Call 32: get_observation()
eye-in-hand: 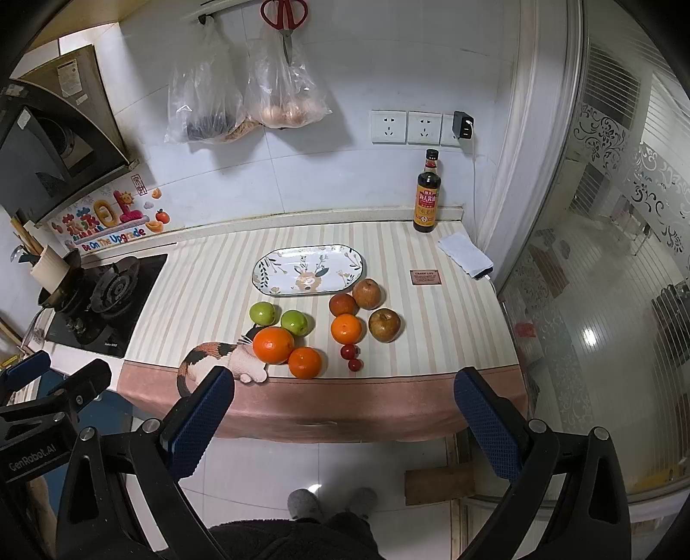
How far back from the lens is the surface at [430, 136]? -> about 22.1 inches
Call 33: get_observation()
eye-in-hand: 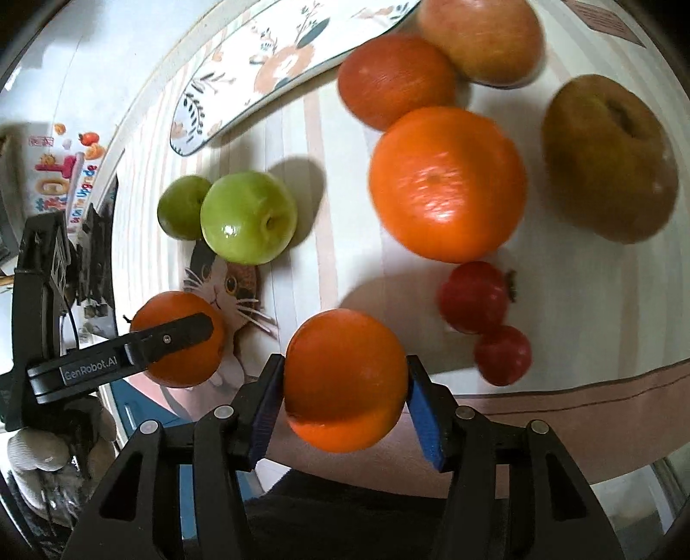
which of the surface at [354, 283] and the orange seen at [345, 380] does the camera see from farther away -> the surface at [354, 283]
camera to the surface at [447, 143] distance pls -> about 2.6 inches
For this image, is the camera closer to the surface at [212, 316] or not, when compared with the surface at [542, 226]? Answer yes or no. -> no
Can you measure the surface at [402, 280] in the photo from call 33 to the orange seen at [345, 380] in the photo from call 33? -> about 2.2 inches
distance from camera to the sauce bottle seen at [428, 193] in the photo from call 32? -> about 25.0 inches
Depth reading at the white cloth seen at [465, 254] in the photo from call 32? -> about 25.7 inches
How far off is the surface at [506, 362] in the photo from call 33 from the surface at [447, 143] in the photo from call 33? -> about 3.2 inches
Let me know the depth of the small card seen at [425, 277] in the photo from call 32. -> about 25.0 inches
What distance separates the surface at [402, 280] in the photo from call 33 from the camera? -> about 4.7 inches
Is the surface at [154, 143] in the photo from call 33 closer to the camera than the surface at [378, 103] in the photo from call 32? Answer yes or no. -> yes
